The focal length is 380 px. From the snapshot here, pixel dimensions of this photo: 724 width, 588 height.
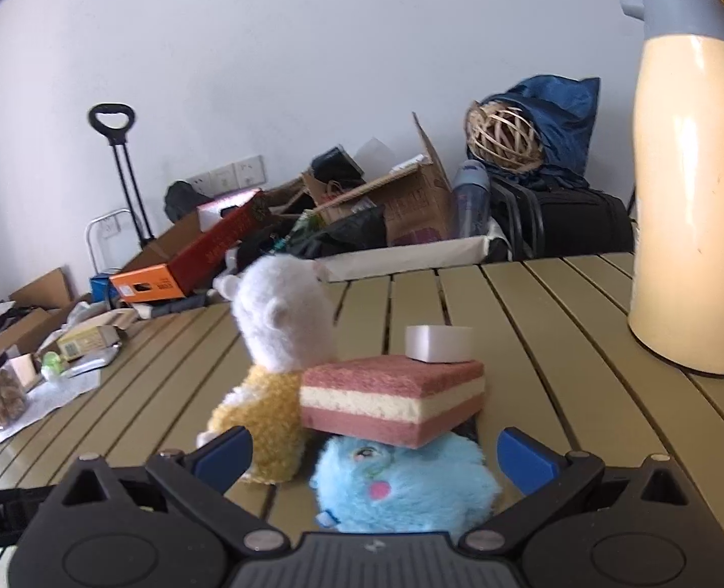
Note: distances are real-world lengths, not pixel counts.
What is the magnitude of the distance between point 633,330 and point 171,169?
1247 mm

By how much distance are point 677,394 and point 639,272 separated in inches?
4.16

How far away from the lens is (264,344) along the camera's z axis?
204mm

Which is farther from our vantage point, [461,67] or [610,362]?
[461,67]

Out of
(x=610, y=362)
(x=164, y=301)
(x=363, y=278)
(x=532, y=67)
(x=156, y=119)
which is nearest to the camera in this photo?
(x=610, y=362)

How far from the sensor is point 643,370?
22.0cm

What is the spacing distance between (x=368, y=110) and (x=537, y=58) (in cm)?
51.6

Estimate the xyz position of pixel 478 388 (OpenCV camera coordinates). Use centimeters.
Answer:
(7.0, 5.6, 21.3)

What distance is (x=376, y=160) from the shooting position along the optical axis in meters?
0.890

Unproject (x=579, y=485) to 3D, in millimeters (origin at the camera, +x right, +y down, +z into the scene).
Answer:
(48, 41, 64)

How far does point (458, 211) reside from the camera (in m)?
0.633

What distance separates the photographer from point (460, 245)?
54.2 cm

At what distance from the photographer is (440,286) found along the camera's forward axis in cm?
45.3

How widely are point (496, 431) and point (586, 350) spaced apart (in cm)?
12.0

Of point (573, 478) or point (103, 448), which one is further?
point (103, 448)

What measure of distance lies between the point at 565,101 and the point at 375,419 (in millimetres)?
916

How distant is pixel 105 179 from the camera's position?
3.541 feet

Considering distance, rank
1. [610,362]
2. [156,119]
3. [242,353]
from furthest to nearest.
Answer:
1. [156,119]
2. [242,353]
3. [610,362]

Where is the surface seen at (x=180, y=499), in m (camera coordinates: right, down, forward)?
(-0.038, 0.041, 0.062)

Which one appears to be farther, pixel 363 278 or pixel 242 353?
pixel 363 278

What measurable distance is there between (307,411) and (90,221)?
142.6 centimetres

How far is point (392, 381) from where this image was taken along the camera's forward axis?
162mm

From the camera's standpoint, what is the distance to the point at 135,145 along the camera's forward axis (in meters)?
1.036
